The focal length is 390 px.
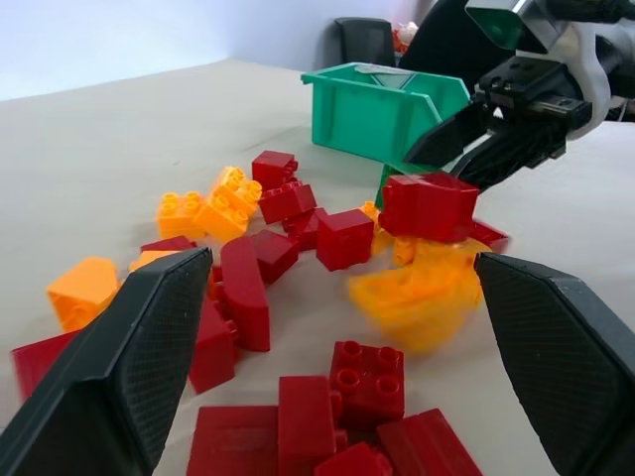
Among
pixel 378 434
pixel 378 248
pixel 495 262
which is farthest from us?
pixel 378 248

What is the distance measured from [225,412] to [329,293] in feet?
0.36

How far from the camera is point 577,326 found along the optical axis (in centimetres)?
6.4

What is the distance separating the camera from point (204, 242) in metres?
0.27

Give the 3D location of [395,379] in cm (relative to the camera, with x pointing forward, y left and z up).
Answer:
(16.0, -3.2, -5.8)

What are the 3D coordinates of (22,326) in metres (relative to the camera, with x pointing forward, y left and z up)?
(0.203, 0.155, -0.046)

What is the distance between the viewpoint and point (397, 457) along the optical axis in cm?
13.4

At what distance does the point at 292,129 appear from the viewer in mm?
520

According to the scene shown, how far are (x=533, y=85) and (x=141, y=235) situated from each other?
273mm

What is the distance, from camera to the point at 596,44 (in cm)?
22.5

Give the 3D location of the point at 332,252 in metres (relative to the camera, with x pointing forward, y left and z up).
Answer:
(0.247, -0.010, -0.008)

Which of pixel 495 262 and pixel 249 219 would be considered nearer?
pixel 495 262

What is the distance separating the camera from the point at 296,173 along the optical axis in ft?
1.32

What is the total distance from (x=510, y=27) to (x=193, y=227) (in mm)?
232

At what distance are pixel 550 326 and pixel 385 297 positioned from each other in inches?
5.24

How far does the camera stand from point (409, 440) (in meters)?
0.14

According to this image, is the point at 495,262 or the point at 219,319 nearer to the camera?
the point at 495,262

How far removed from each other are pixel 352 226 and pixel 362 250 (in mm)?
22

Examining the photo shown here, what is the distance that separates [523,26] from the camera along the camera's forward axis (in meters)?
0.21

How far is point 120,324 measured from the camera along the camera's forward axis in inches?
2.47

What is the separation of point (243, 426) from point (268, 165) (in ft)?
0.76

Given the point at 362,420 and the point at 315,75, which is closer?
the point at 362,420

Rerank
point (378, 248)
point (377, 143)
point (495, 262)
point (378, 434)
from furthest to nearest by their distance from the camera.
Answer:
point (377, 143)
point (378, 248)
point (378, 434)
point (495, 262)
